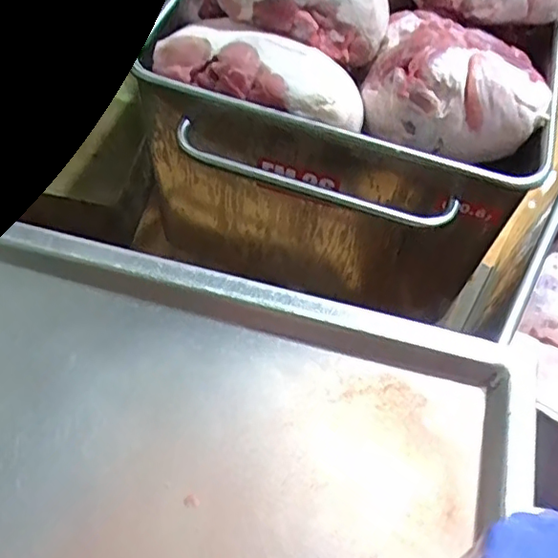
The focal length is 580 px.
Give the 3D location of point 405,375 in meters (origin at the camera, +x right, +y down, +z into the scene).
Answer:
(0.122, 0.093, 0.564)

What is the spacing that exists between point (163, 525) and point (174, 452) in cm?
5.9

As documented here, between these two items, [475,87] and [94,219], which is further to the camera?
[94,219]

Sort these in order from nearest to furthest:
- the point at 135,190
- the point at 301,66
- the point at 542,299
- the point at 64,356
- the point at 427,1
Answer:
the point at 64,356 → the point at 301,66 → the point at 427,1 → the point at 542,299 → the point at 135,190

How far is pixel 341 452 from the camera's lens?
53.0cm

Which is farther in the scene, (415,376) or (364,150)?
(364,150)

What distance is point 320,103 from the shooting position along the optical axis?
0.833 m

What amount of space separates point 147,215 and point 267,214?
51.8 centimetres

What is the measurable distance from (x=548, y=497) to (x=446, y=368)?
518 mm

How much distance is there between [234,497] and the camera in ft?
1.648

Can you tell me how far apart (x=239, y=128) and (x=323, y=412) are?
0.540 meters

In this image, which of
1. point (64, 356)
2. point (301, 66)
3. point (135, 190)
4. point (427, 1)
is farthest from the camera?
point (135, 190)

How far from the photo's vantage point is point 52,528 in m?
0.491

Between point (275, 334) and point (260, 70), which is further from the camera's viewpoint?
point (260, 70)

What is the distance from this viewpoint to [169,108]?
0.925 metres

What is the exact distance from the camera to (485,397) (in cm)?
55.4

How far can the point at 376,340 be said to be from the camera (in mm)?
562

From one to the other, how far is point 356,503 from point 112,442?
223mm

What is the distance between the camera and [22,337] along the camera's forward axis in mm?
561

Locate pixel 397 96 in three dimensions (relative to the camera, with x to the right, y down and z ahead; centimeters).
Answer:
(17.8, -27.7, 88.2)

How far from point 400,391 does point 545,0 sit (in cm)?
76.9

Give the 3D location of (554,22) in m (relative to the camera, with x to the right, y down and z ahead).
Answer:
(0.464, -0.432, 0.981)

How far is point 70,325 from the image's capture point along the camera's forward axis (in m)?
0.570
